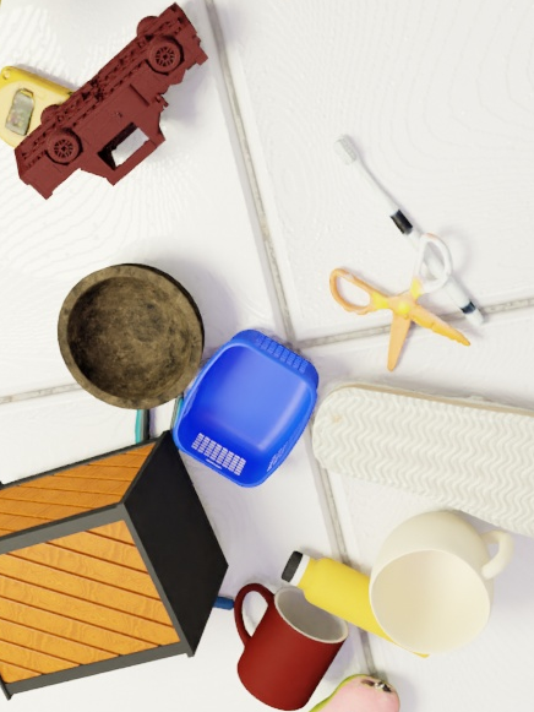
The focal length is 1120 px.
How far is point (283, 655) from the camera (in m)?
0.966
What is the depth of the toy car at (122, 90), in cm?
85.5
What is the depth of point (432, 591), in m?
0.878
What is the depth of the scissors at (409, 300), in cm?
89.3
